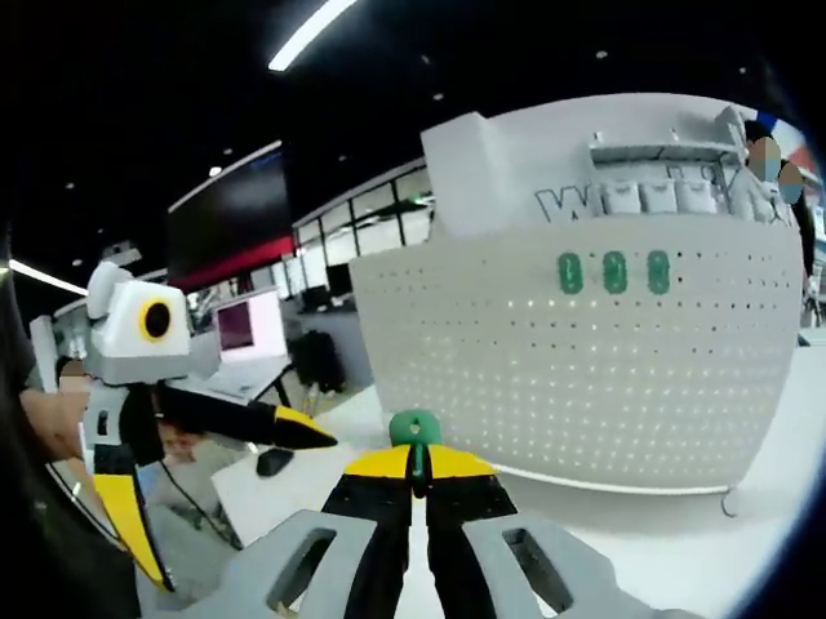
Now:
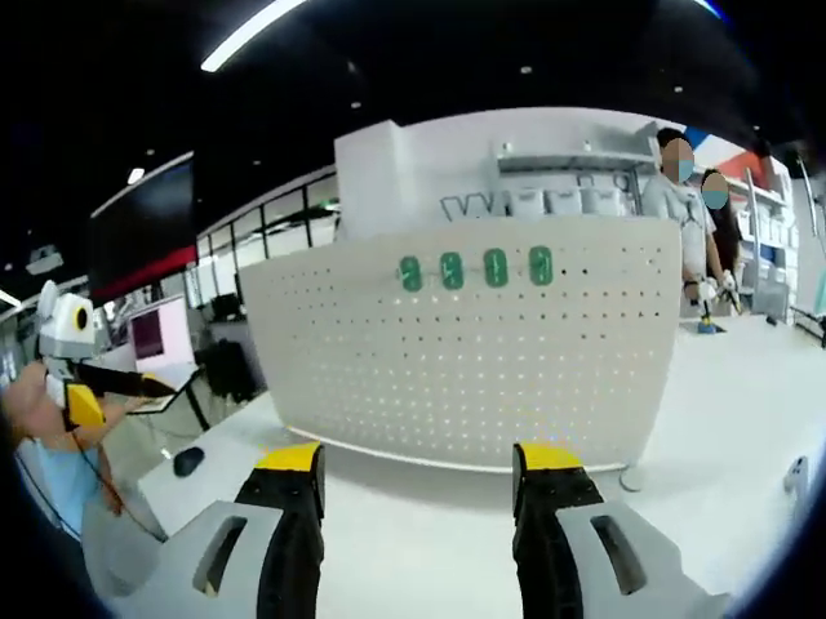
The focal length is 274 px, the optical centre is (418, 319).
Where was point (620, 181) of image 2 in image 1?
[706, 172]
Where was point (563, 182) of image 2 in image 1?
[654, 174]
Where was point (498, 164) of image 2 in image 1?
[592, 155]
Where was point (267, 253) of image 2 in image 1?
[358, 247]
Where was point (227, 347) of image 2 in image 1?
[316, 338]
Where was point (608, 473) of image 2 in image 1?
[711, 497]
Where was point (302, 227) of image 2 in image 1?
[394, 221]
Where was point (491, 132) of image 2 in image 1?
[579, 121]
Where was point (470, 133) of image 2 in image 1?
[557, 123]
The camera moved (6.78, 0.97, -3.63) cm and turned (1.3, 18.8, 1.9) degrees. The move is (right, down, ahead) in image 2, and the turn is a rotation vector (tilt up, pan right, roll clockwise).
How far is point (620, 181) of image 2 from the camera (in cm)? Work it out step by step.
Same point in image 1: (706, 172)
Lens distortion: too large to triangulate
Depth by eye ≈ 192.3 cm
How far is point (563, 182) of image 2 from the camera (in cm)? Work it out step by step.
Same point in image 1: (654, 174)
Lens distortion: too large to triangulate
Depth by eye ≈ 213.5 cm
